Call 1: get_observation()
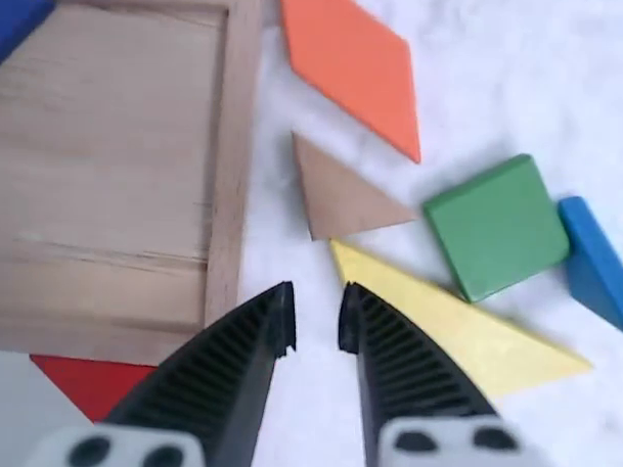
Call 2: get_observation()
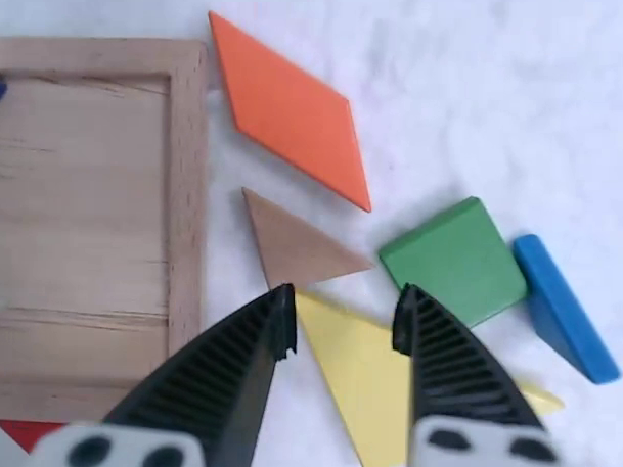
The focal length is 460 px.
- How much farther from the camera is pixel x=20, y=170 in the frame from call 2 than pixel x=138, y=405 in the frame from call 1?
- 0.064 meters
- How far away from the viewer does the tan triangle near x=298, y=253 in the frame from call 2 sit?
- approx. 0.144 meters
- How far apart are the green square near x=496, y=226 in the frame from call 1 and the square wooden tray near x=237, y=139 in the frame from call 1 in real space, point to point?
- approx. 0.086 meters
